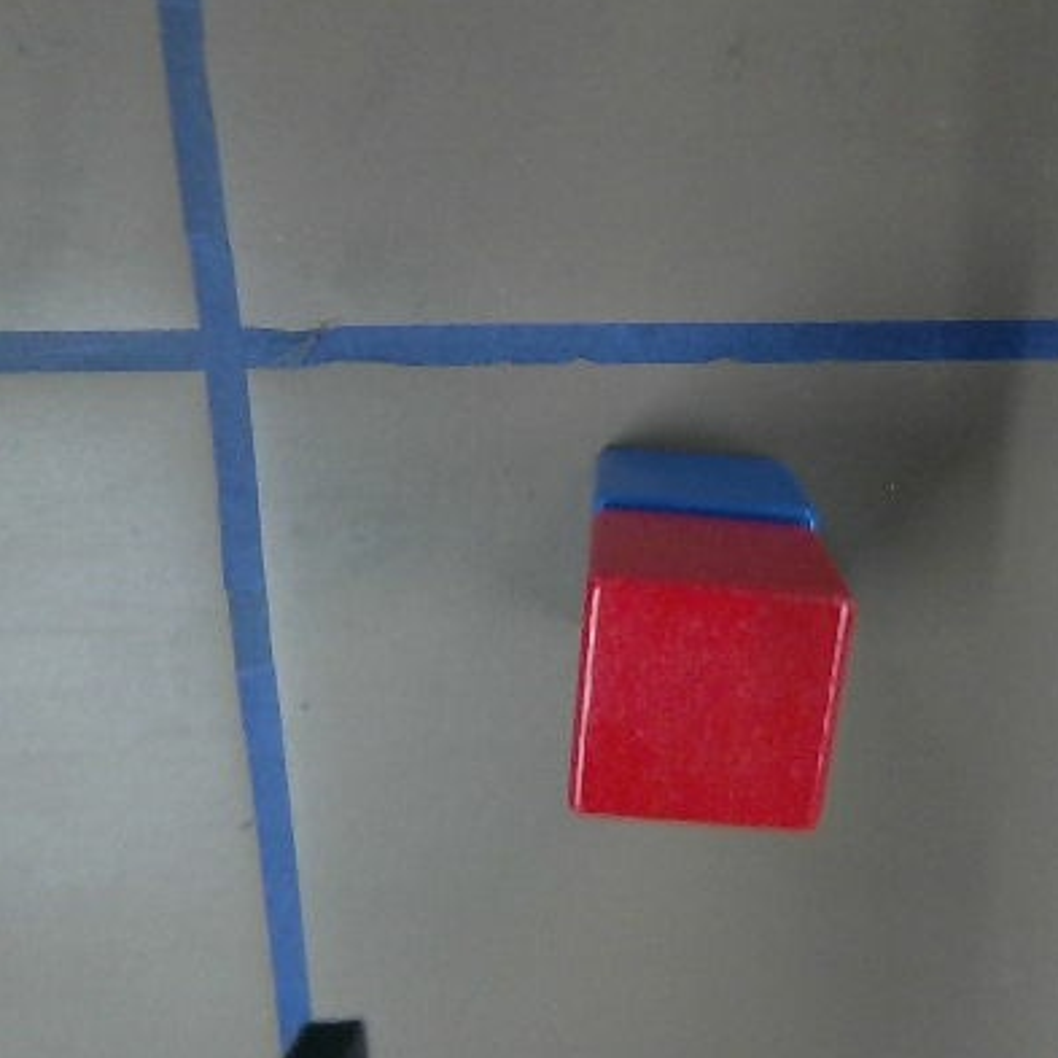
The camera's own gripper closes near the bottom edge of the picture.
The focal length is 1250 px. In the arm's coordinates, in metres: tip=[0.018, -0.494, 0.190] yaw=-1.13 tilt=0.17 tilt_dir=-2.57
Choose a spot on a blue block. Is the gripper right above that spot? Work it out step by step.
Blue block: at (747, 488)
Where the gripper would land: (703, 788)
Gap right in the image ≈ 0.014 m
Gap up in the image ≈ 0.046 m
Image right, in the arm's axes = (cos(yaw), sin(yaw)) = (cos(-1.13), sin(-1.13)) = (0.427, -0.904)
Image up, in the arm's axes = (-sin(yaw), cos(yaw)) = (0.904, 0.427)
Move = gap right · image right + gap up · image up = 0.014 · (0.427, -0.904) + 0.046 · (0.904, 0.427) = (0.048, 0.007) m
Target = tip + move = (0.018, -0.494) + (0.048, 0.007) = (0.066, -0.487) m
Distance to move = √(0.048² + 0.007²) = 0.049 m
Lined up (within 0.02 m)? 0.049 ≥ 0.02, so no
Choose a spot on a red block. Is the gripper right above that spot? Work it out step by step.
Red block: at (717, 623)
Where the gripper would land: (703, 788)
Gap right in the image ≈ 0.002 m
Gap up in the image ≈ 0.033 m
Image right, in the arm's axes = (cos(yaw), sin(yaw)) = (cos(-1.13), sin(-1.13)) = (0.427, -0.904)
Image up, in the arm's axes = (-sin(yaw), cos(yaw)) = (0.904, 0.427)
Move = gap right · image right + gap up · image up = 0.002 · (0.427, -0.904) + 0.033 · (0.904, 0.427) = (0.031, 0.012) m
Target = tip + move = (0.018, -0.494) + (0.031, 0.012) = (0.049, -0.482) m
Distance to move = √(0.031² + 0.012²) = 0.033 m
Lined up (within 0.02 m)? 0.033 ≥ 0.02, so no
